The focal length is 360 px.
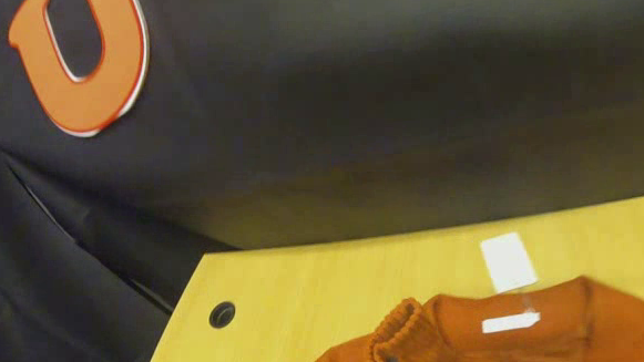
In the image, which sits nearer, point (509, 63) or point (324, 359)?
point (509, 63)

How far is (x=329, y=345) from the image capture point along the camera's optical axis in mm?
388

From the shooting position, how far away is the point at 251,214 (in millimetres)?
496

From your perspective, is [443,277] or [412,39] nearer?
[412,39]

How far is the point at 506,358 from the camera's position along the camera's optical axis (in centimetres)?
26.4

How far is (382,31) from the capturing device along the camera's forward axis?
269 mm

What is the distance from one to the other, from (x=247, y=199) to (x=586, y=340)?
1.430 ft

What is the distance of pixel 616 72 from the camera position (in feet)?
0.74

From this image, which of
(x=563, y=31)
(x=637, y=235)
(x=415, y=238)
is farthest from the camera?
(x=415, y=238)

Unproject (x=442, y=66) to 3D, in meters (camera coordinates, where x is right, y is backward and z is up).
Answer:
(0.099, -0.278, 0.113)

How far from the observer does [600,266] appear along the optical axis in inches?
11.70

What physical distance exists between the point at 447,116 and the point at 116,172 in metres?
0.46

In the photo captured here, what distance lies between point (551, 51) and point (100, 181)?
62.4cm

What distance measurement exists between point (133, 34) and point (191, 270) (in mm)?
556

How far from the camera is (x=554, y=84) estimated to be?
25.8 cm

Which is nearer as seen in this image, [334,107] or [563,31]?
[563,31]

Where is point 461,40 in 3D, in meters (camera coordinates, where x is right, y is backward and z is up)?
(0.108, -0.255, 0.134)

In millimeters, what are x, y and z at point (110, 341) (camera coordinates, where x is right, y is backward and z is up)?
(-533, -659, -409)

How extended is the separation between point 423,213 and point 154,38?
0.40 m

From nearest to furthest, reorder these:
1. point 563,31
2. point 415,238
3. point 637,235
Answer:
point 563,31
point 637,235
point 415,238

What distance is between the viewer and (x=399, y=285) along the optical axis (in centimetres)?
42.5

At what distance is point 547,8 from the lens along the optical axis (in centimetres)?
21.1

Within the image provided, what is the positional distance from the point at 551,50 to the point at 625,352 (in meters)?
0.32
